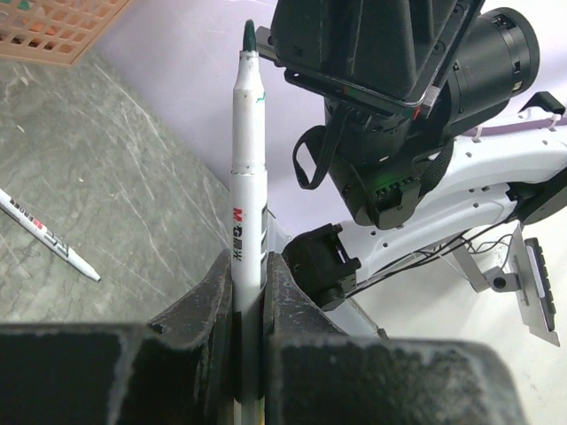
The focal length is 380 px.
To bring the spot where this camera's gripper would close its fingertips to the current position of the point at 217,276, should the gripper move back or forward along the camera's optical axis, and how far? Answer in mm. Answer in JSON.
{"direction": "back", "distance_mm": 39}

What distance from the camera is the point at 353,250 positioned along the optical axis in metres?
0.430

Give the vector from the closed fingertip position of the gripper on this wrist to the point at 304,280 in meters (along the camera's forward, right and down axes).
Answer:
(0.276, 0.033, 0.057)

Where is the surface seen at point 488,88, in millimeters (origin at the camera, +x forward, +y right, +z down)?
(231, 122, -74)

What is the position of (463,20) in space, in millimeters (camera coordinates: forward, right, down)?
(153, 71, -76)

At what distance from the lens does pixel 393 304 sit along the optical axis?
3.659 ft

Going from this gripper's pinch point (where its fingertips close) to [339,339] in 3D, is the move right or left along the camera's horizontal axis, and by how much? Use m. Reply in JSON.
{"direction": "right", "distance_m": 0.016}

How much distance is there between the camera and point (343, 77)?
14.1 cm

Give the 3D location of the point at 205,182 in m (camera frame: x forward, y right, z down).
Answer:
(0.606, -0.124, -0.047)

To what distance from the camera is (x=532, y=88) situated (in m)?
0.702

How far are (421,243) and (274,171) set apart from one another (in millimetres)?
349

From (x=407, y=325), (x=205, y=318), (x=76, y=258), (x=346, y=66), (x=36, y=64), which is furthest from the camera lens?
(x=407, y=325)

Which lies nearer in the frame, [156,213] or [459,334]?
[156,213]

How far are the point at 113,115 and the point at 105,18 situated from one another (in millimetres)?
116

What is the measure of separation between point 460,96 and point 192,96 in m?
0.504

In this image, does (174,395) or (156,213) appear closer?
(174,395)

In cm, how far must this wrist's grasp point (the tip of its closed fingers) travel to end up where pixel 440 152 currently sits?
18.9

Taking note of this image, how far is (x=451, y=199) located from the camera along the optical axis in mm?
412

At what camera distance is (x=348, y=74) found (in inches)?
5.46

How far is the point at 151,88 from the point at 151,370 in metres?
0.671

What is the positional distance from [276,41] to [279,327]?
4.25 inches

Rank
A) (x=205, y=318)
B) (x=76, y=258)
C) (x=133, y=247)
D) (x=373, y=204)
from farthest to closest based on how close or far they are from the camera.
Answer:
(x=133, y=247), (x=76, y=258), (x=373, y=204), (x=205, y=318)

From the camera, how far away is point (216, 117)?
661 millimetres

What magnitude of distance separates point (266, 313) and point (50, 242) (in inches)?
10.84

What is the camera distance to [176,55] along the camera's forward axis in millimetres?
609

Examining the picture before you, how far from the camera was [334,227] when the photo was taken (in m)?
0.445

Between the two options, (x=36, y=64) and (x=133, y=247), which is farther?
(x=36, y=64)
